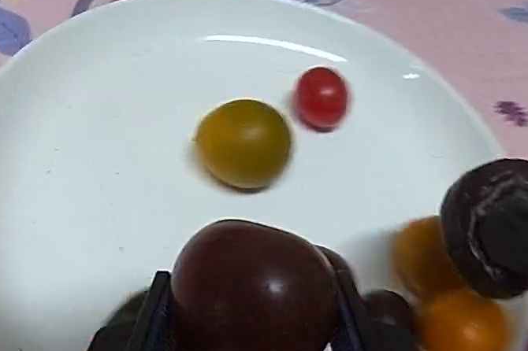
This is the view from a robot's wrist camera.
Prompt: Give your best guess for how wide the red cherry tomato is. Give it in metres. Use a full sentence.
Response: The width across the red cherry tomato works out to 0.029 m.

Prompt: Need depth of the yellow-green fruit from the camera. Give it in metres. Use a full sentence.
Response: The camera depth at the yellow-green fruit is 0.195 m.

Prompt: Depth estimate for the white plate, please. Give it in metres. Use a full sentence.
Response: The camera sees the white plate at a depth of 0.207 m.

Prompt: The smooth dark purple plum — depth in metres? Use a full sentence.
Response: The smooth dark purple plum appears at a camera distance of 0.094 m.

